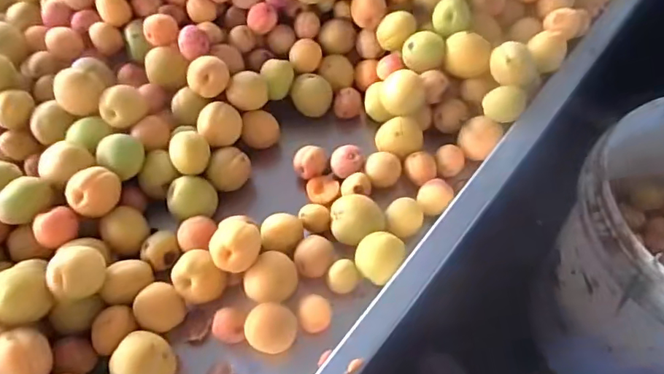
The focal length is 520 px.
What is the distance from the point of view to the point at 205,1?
22.92 inches

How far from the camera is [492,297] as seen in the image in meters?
0.908

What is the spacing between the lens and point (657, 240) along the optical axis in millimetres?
691

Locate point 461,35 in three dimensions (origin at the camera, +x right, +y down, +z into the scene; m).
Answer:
(0.136, -0.159, 0.542)

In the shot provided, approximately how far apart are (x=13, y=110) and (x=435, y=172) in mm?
430

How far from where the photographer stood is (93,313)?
44.3 cm

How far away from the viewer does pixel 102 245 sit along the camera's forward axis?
18.34 inches

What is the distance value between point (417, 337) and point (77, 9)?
2.161 ft

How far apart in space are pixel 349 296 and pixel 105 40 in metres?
0.382

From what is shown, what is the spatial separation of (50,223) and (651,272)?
22.52 inches

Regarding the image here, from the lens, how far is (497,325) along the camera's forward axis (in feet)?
2.946

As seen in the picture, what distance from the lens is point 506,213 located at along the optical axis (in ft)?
3.044

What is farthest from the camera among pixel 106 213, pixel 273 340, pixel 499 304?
pixel 499 304

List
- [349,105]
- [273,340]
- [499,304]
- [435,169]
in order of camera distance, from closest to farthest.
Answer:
[273,340], [435,169], [349,105], [499,304]

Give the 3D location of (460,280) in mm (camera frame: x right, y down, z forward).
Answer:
(226, 163, 897)

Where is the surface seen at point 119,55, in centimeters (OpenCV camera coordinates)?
(-24.4, -15.1, 60.3)

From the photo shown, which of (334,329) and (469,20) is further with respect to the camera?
(469,20)

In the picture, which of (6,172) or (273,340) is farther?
(6,172)

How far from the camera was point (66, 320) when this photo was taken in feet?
1.420

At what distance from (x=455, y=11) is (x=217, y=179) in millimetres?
306

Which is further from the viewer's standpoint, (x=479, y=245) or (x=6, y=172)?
(x=479, y=245)

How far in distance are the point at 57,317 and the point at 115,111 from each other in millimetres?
200

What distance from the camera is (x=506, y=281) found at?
0.919m
